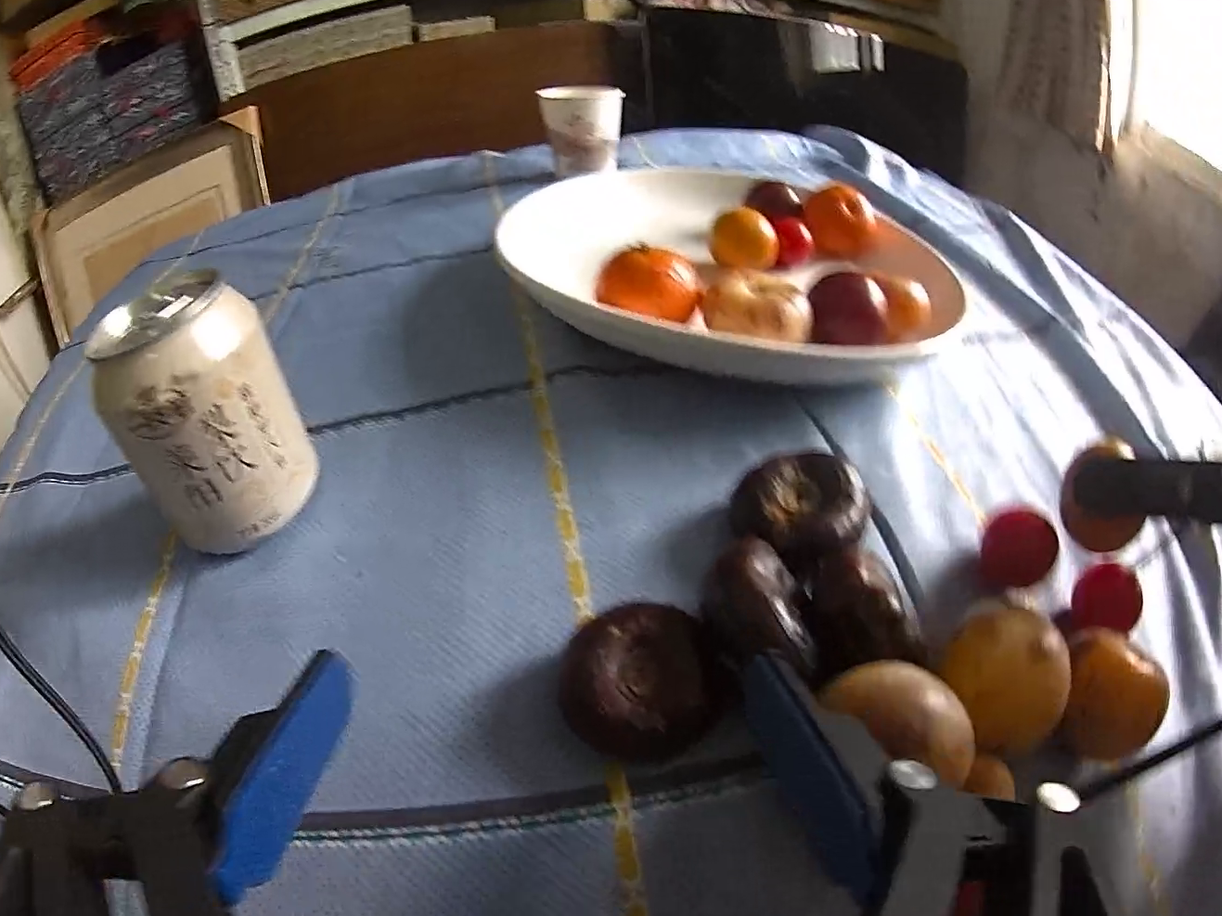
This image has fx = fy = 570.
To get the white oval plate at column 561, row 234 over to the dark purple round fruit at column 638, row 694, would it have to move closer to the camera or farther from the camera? closer
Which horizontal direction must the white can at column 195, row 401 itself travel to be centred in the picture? right
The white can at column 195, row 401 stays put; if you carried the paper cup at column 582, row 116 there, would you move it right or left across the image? left
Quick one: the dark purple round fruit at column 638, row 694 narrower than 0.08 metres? yes
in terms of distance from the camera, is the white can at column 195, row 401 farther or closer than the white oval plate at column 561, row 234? closer
